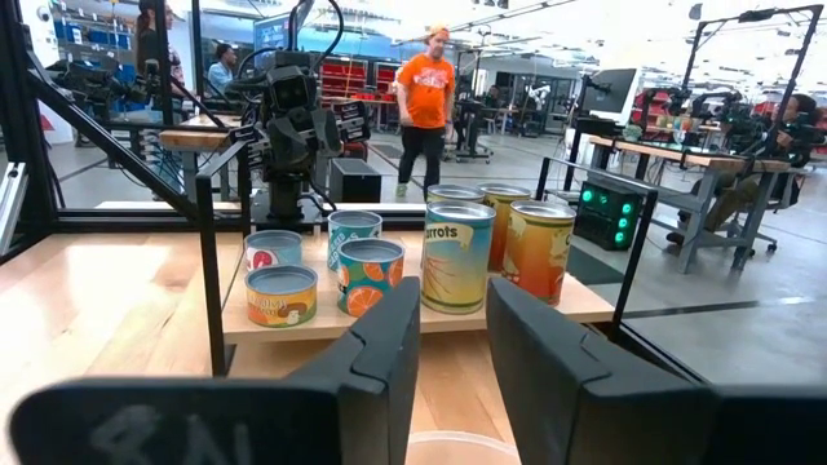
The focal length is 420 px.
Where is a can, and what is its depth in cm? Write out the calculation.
Location: (458, 220)
Edge pixels: (453, 313), (461, 201)
Apparent span = √((461 - 453)² + (313 - 201)²) = 112 px
Actual span ≈ 11.1 cm
Depth = focal length · actual span / apparent span = 420 · 11.1 / 112 = 41.6 cm
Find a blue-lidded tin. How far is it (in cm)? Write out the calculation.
Location: (272, 246)
Edge pixels: (246, 252), (300, 245)
Apparent span = √((300 - 246)² + (252 - 245)²) = 54 px
Actual span ≈ 5.9 cm
Depth = focal length · actual span / apparent span = 420 · 5.9 / 54 = 45.9 cm
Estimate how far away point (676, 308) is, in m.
2.49
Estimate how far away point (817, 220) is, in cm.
487.2
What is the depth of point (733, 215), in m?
3.40
